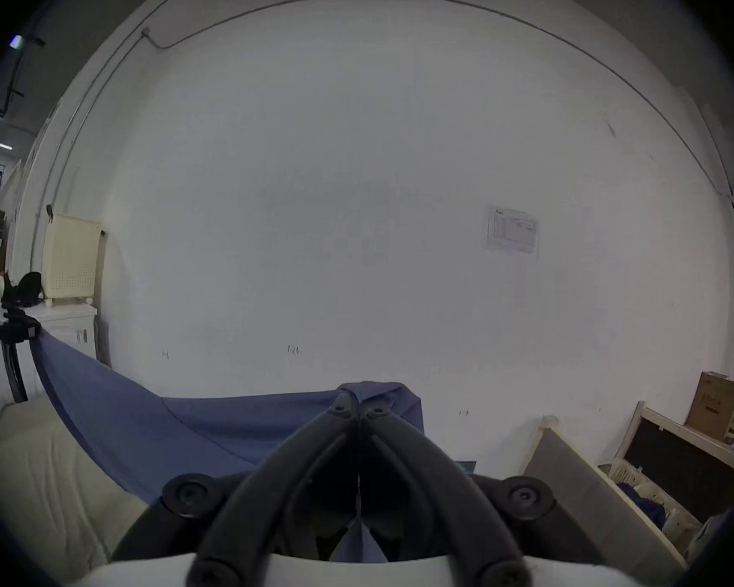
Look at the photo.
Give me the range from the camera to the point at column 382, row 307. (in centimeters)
73.7 centimeters.

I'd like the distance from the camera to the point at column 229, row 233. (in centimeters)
77.6 centimeters.

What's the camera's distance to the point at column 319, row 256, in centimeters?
75.0 centimeters.

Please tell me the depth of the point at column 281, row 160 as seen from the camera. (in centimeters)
75.8 centimeters.

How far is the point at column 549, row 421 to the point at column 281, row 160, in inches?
53.5 inches.

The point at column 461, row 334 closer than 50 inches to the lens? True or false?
True.

